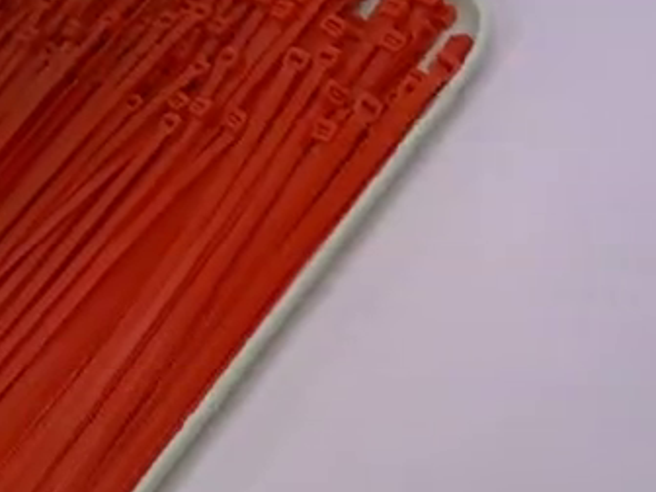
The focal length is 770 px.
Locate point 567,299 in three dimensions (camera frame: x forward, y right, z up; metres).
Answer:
(0.258, 0.076, -0.018)

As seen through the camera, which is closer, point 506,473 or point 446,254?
point 506,473

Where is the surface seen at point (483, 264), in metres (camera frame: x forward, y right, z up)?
(0.268, 0.051, -0.007)

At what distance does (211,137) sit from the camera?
30.1cm

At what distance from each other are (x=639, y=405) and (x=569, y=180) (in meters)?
0.081

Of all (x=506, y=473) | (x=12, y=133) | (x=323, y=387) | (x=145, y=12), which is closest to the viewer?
(x=506, y=473)

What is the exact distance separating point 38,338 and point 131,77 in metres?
0.118

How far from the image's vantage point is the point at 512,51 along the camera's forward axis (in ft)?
1.014

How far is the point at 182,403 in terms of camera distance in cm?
25.2

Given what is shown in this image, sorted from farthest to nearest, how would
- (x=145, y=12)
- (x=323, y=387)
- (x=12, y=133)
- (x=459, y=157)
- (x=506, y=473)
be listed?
(x=145, y=12) → (x=12, y=133) → (x=459, y=157) → (x=323, y=387) → (x=506, y=473)

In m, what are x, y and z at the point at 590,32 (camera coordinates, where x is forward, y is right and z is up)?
(0.307, 0.096, 0.078)

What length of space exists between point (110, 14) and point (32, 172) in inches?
3.19

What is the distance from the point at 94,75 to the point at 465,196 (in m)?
0.166

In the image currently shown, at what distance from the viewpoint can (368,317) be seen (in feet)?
0.873

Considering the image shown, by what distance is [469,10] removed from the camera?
0.310 metres

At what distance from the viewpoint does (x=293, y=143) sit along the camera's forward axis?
289 millimetres

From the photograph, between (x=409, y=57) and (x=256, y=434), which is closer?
(x=256, y=434)

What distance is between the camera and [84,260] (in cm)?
28.6

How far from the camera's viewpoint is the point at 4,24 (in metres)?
0.358

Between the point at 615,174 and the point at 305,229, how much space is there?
10.6 centimetres

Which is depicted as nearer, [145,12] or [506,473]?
[506,473]

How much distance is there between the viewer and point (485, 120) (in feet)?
0.972

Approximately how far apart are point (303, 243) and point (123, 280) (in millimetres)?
69
